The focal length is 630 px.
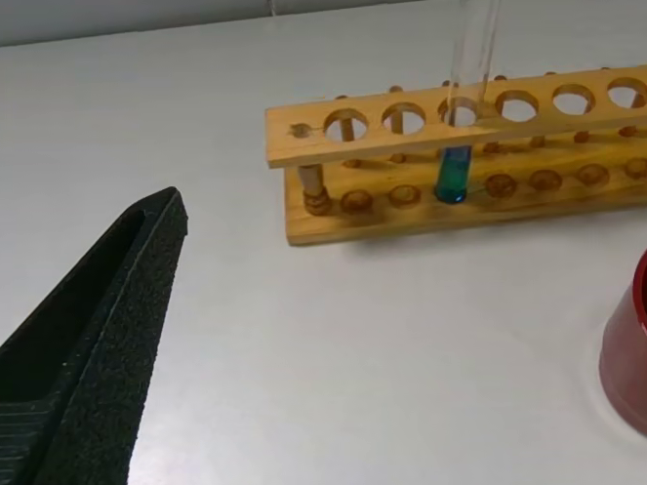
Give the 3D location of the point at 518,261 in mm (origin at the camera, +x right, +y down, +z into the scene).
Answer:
(117, 11, 368)

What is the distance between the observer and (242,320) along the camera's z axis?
0.375m

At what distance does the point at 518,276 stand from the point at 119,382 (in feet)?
1.006

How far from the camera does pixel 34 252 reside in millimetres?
423

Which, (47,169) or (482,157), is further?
(47,169)

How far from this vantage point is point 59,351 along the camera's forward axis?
8.5 centimetres

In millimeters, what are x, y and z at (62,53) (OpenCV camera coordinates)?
(-209, -153, 524)

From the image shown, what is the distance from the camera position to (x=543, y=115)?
0.311 meters

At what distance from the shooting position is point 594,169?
381 mm

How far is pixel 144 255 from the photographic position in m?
0.103

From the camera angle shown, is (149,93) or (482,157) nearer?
(482,157)

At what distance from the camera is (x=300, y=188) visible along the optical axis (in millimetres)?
402

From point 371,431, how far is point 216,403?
8.6 centimetres

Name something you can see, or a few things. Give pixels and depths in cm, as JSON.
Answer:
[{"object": "wooden rack", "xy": [640, 91], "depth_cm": 31.8}]

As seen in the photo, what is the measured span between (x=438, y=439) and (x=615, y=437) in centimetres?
9.0

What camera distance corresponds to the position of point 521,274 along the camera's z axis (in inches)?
14.30

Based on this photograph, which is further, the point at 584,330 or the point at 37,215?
the point at 37,215

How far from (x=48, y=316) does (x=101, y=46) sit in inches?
19.08
